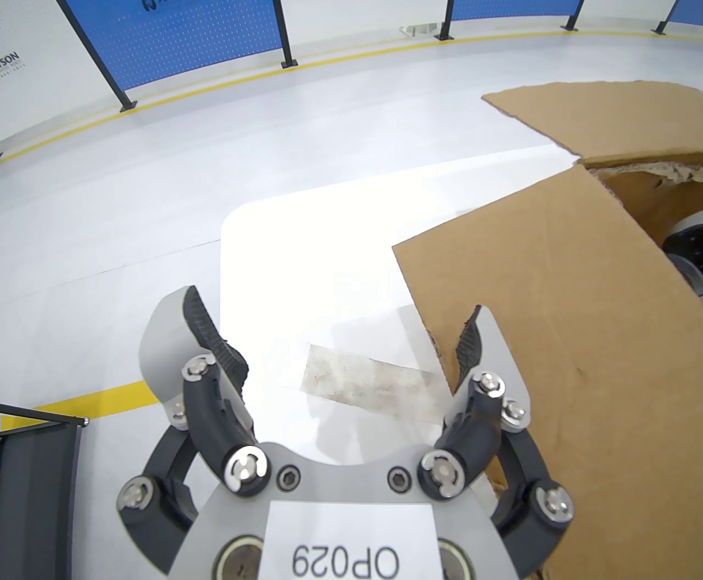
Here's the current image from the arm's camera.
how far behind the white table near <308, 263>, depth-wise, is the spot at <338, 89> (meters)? 1.53 metres more distance.
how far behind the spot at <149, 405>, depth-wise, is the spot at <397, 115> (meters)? 0.74 metres more distance.
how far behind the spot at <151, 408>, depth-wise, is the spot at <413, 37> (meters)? 1.40 metres more distance.
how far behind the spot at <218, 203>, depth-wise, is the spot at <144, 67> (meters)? 0.57 metres more distance.
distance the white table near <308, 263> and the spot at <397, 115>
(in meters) That's roughly 1.76 metres.
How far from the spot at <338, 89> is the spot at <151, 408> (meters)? About 2.22 metres, straight-line.
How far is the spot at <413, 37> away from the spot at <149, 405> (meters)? Roughly 3.39 metres.
